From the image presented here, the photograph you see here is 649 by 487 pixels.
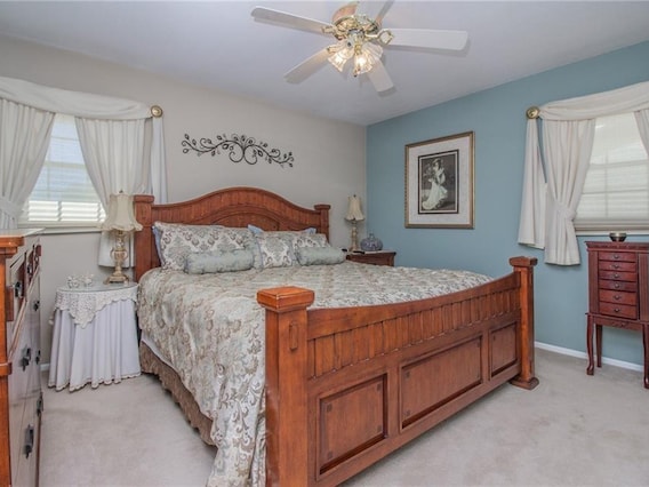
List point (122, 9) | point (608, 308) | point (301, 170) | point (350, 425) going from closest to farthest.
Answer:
point (350, 425) < point (122, 9) < point (608, 308) < point (301, 170)

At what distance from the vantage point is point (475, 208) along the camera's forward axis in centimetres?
412

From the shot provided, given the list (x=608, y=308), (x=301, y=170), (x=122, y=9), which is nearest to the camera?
(x=122, y=9)

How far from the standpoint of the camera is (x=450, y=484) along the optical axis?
1.71 m

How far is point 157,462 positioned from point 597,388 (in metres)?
2.92

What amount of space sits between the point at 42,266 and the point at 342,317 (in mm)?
2631

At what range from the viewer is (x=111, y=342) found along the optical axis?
8.84 feet

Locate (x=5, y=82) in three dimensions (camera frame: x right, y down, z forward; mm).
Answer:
(-2314, -1163, 2625)

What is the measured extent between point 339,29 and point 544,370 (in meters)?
2.94

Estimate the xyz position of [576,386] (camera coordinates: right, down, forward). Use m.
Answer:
(1.80, 1.03, 2.76)

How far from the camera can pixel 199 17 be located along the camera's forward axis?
2.49 meters

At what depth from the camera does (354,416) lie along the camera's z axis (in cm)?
165

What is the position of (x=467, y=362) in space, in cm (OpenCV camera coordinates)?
(85, 71, 226)

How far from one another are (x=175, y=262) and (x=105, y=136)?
1247 mm

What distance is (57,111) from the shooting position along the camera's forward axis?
2.85m

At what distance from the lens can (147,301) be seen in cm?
269

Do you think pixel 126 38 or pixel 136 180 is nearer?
pixel 126 38

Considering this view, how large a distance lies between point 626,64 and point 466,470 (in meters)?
3.34

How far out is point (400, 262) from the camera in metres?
4.86

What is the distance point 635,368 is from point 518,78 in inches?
108

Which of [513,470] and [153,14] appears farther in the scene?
[153,14]

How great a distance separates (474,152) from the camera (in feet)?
13.4

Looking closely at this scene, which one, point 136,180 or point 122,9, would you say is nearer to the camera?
point 122,9
